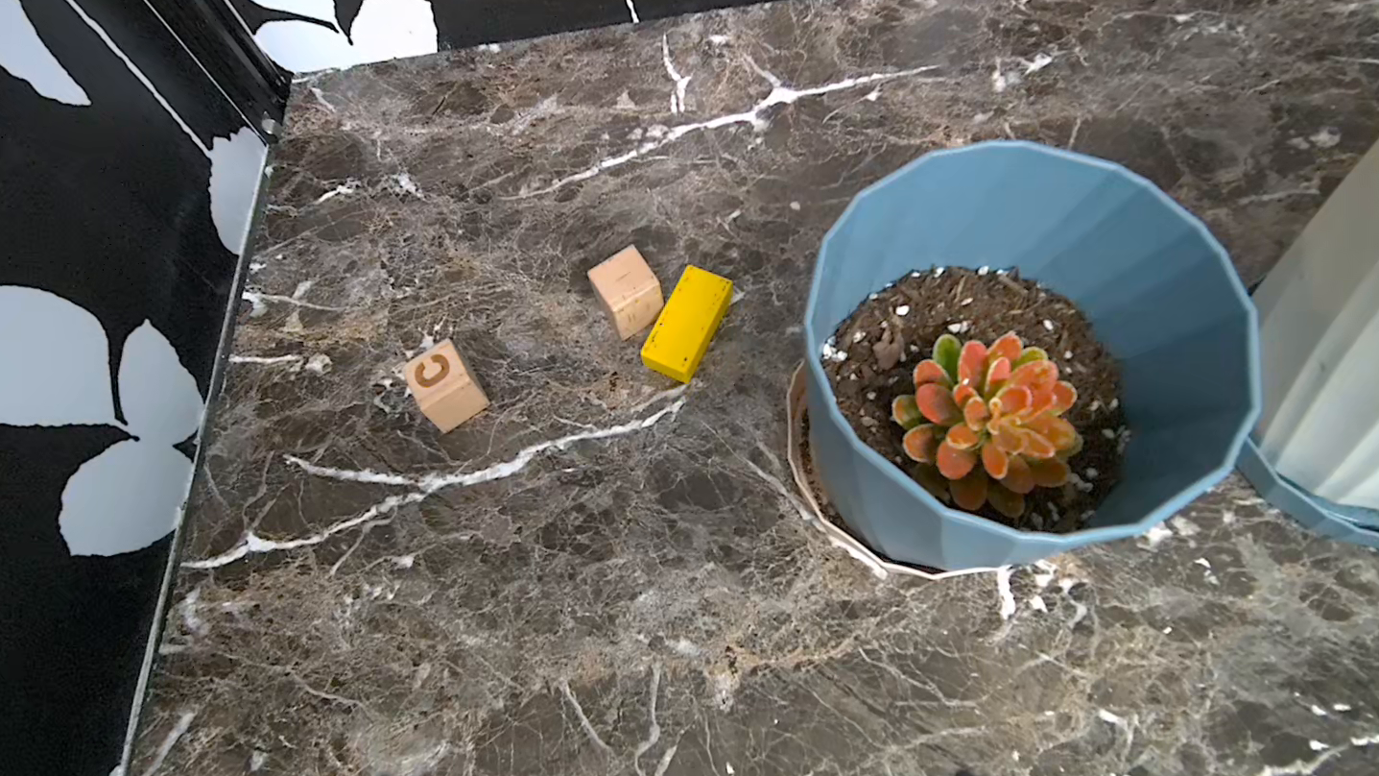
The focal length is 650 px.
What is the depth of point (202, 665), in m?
0.326
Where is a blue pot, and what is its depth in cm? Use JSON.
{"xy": [1033, 211], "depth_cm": 24.9}
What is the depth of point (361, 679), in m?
0.314
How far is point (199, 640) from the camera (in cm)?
33.1
